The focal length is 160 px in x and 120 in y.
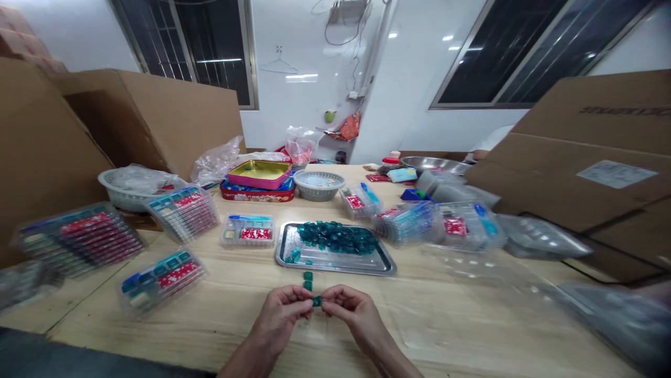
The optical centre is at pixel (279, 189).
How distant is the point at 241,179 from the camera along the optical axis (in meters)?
0.715

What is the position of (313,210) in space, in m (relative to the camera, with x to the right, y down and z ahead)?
(0.145, 0.122, 0.708)

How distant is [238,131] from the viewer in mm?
1130

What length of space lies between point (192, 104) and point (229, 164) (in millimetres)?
731

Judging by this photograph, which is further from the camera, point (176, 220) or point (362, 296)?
point (176, 220)

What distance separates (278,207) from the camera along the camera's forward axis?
733mm

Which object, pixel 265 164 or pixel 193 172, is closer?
pixel 193 172

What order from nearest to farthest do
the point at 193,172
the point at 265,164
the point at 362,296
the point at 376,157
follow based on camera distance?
1. the point at 362,296
2. the point at 193,172
3. the point at 265,164
4. the point at 376,157

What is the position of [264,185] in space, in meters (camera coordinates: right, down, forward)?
(-0.063, -0.020, 0.675)

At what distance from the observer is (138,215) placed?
57.7 centimetres

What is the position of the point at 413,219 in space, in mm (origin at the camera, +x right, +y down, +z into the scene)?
(380, 117, 465)

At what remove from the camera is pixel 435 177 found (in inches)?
30.25

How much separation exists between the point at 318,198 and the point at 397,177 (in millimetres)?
534

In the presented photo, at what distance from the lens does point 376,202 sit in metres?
0.559

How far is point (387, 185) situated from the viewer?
895mm

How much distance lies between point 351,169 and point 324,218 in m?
0.705

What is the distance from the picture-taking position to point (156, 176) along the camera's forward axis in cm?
53.2

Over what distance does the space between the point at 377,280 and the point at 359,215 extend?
253 mm

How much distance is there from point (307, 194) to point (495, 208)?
28.36 inches

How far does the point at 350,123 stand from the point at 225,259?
6.109 feet

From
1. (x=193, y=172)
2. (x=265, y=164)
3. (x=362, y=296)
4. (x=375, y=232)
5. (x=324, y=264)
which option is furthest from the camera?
(x=265, y=164)

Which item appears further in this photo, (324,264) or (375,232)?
(375,232)

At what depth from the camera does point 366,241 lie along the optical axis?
0.492m
